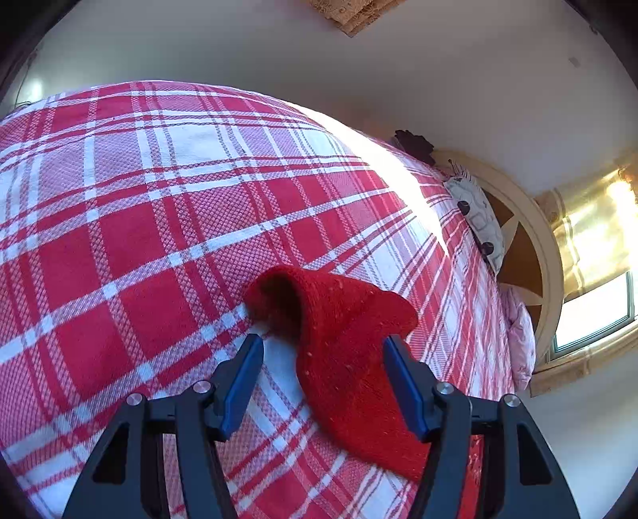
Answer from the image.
Give the 3D distance separating the spot at <276, 313> and the spot at <383, 98>.
Answer: 181.0 cm
How far off is the spot at <484, 217> from whoever took this picture?
Answer: 100.4 cm
How far into the scene is the spot at <506, 188>, counting from the camera?
Answer: 120.8 cm
